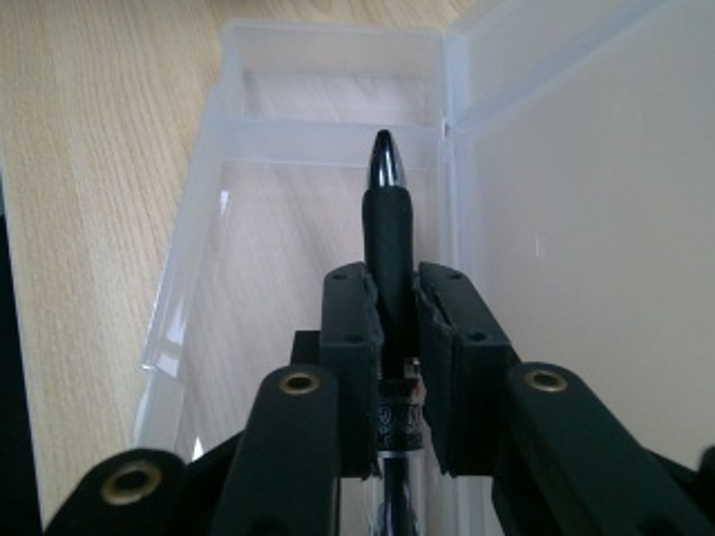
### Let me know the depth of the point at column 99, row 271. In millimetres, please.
141 millimetres

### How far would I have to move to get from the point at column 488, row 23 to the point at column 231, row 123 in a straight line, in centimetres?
10.7 centimetres

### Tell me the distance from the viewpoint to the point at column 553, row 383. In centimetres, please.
7.0 centimetres

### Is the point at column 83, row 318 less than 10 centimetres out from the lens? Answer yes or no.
No

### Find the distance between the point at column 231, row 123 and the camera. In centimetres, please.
16.4 centimetres

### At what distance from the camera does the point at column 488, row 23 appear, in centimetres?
18.8 centimetres

